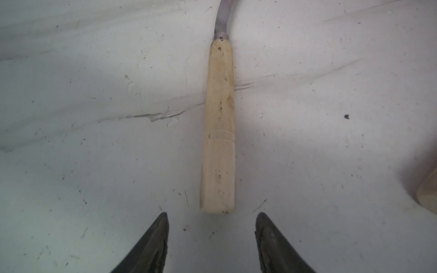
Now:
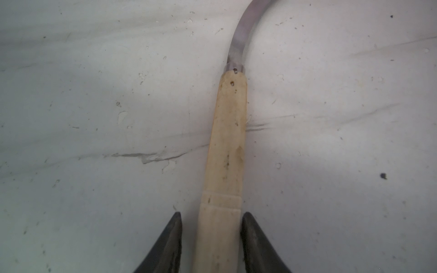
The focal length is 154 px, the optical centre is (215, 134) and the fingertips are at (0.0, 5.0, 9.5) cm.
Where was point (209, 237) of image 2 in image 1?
[211, 159]
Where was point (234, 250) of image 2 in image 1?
[231, 167]
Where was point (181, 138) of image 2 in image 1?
[181, 100]
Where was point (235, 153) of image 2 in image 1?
[226, 100]
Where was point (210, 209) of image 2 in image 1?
[210, 141]
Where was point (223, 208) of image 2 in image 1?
[220, 139]
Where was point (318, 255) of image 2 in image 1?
[292, 177]
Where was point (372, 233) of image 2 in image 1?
[335, 159]
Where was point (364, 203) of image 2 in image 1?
[331, 137]
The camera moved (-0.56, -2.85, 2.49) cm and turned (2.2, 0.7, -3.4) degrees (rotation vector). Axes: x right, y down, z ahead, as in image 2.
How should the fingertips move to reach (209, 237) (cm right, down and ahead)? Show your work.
Same point in image 1: (211, 159)
Lens distortion: small
Without the rotation = (211, 159) rotated by (-2.2, -0.7, 3.4) degrees = (207, 165)
Shift in y = 165 - 237 = -72 px
Pixels from centre = 165 - 134 = 31 px
Depth = (focal length * move down - pixels from centre * move ahead) / shift = (154 * (-2.85) - 31 * 2.49) / (-72) = (-438.9 - 77.19) / (-72) = -516.09 / (-72) = 7.2 cm
Right of the camera ≈ -0.3 cm
Down from the camera ≈ 4.5 cm
From the fingertips = (right, down, depth) - fingertips = (-0.3, 4.5, 7.2) - (0.0, 5.0, 9.5) = (-0.3, -0.5, -2.3) cm
Between the fingers? maybe
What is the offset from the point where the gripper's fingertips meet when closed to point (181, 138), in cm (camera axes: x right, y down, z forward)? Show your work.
Same point in image 1: (181, 100)
Lens distortion: small
Without the rotation = (181, 100) rotated by (-2.2, -0.7, 3.4) degrees = (181, 104)
Shift in y = 104 - 138 = -34 px
Pixels from centre = 104 - 134 = -30 px
Depth = (focal length * move down - pixels from centre * move ahead) / shift = (154 * (-2.85) - (-30) * 2.49) / (-34) = (-438.9 - (-74.7)) / (-34) = -364.2 / (-34) = 10.7 cm
Right of the camera = (x - centre x) * depth / focal length = (181 - 215) * 10.7 / 154 = -2.4 cm
Down from the camera = (y - centre y) * depth / focal length = (138 - 134) * 10.7 / 154 = 0.3 cm
From the fingertips = (right, down, depth) - fingertips = (-2.4, 0.3, 10.7) - (0.0, 5.0, 9.5) = (-2.4, -4.7, 1.2) cm
Between the fingers? no
